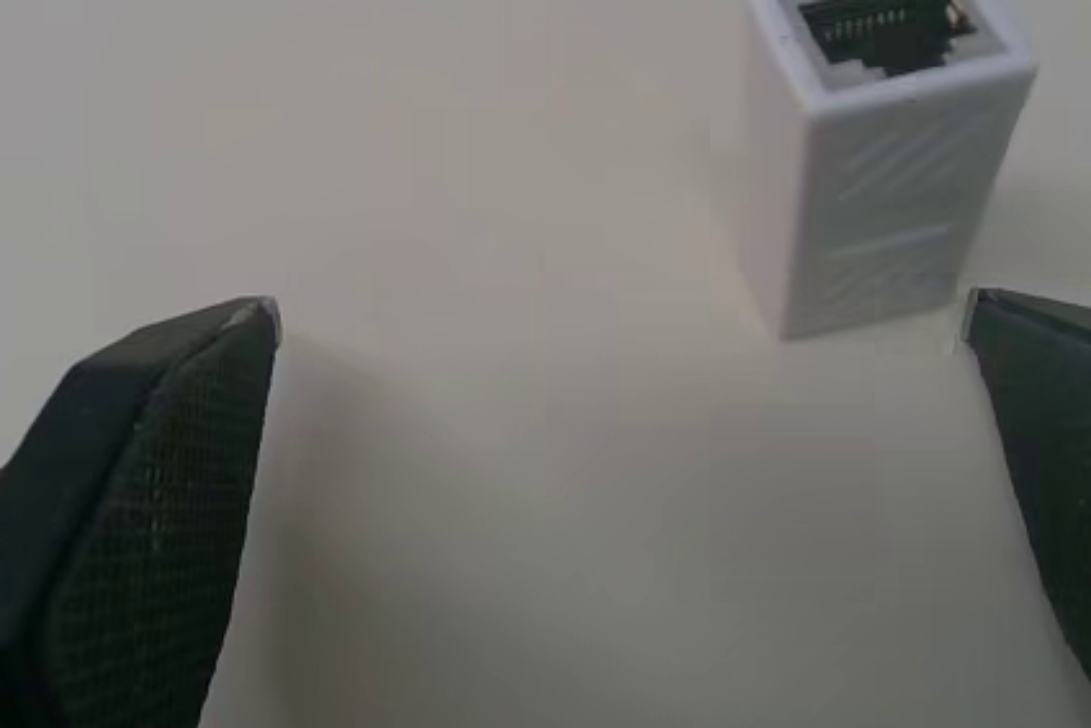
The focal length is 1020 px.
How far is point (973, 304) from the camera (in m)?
0.10
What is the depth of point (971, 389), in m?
0.10
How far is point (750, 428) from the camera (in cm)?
10.3
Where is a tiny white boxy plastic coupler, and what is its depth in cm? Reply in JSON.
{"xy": [886, 137], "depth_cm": 8.6}
